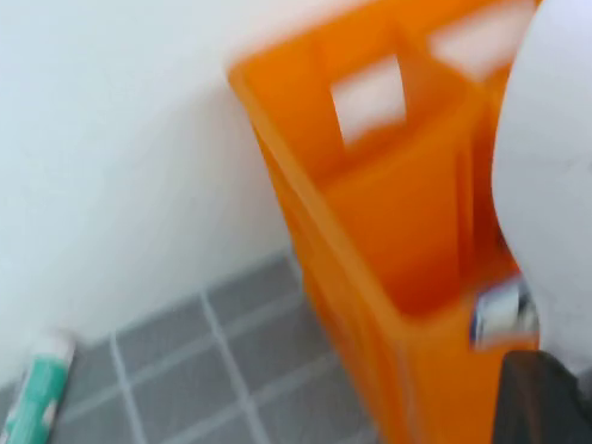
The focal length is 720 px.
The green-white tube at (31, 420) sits 0.355 meters from the camera.
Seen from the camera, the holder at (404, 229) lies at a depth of 0.316 meters.
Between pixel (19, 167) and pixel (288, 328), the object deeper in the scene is pixel (288, 328).
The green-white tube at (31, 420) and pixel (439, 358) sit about 0.224 meters from each other.
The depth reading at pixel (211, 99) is 0.332 meters.
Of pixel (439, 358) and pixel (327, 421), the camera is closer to pixel (439, 358).
